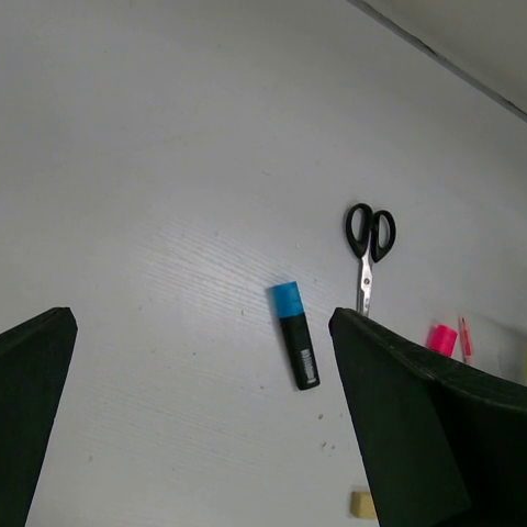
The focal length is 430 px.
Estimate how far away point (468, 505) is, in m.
0.073
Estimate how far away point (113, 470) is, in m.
0.351
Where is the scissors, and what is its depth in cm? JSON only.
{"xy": [366, 247], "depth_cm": 47.1}
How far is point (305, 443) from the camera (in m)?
0.414
